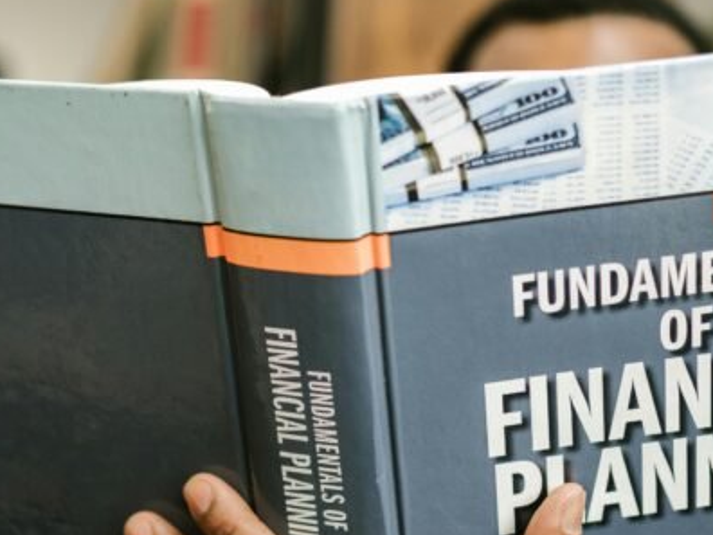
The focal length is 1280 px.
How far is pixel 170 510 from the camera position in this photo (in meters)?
0.60

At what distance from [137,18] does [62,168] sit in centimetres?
115

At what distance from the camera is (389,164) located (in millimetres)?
506

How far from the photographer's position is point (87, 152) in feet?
1.83

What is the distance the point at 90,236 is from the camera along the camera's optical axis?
0.57 meters

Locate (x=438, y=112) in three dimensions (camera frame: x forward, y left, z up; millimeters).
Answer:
(508, -32, 60)

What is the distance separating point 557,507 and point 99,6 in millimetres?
1519

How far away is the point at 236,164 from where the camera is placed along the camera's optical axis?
0.52 m

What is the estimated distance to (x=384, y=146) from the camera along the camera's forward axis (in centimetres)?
50

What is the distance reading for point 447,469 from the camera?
0.54 metres

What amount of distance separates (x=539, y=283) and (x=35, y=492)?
27 cm

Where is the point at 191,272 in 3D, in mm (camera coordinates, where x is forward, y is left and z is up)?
(549, 70, -3)

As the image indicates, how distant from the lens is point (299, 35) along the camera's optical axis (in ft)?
4.95

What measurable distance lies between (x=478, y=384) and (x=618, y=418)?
2.5 inches

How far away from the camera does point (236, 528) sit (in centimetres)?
55

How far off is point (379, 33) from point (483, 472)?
3.05 feet

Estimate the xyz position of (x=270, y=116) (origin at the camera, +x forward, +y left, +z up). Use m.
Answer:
(0.50, 0.03, 0.06)

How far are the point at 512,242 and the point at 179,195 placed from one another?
14 cm
